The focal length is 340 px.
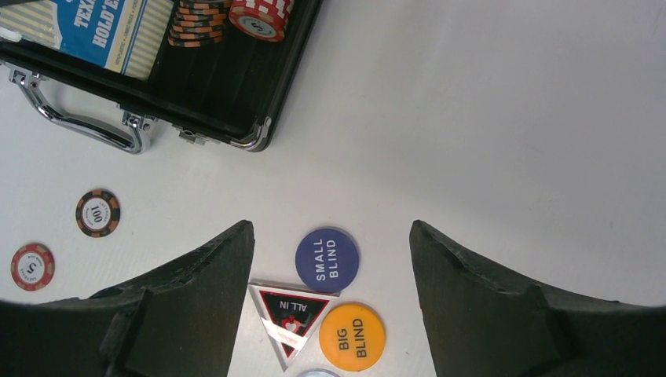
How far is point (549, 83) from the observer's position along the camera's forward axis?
23.6 cm

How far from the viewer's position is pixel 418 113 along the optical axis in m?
0.248

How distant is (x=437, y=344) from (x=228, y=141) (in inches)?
7.14

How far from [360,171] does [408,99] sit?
6.4 centimetres

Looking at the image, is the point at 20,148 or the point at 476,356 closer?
the point at 476,356

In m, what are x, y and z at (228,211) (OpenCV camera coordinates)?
(-0.085, 0.018, 0.268)

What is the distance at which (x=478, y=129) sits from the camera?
0.242 meters

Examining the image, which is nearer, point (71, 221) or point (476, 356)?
point (476, 356)

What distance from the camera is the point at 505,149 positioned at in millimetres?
239

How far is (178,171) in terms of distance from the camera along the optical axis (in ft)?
0.901

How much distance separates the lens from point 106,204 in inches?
11.10

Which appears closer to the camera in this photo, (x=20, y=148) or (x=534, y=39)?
(x=534, y=39)

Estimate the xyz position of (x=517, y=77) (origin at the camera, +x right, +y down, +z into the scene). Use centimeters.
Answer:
(13.0, -7.9, 23.9)

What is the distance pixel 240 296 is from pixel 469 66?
8.63 inches

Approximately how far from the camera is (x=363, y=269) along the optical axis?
251 millimetres

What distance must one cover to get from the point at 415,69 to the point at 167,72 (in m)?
0.184

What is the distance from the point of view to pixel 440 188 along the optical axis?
0.245 meters
